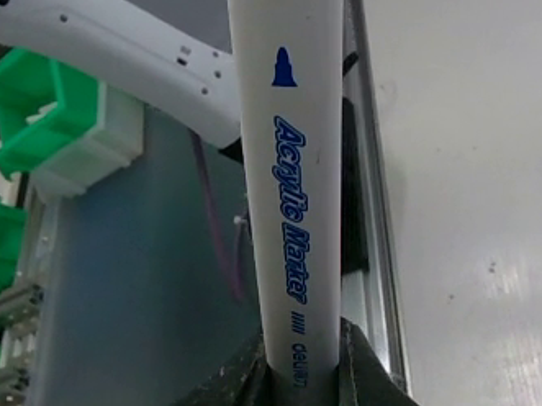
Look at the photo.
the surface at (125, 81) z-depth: 0.503m.
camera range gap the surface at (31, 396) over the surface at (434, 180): 0.230m.
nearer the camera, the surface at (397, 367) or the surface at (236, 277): The surface at (397, 367).
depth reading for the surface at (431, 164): 0.588m.
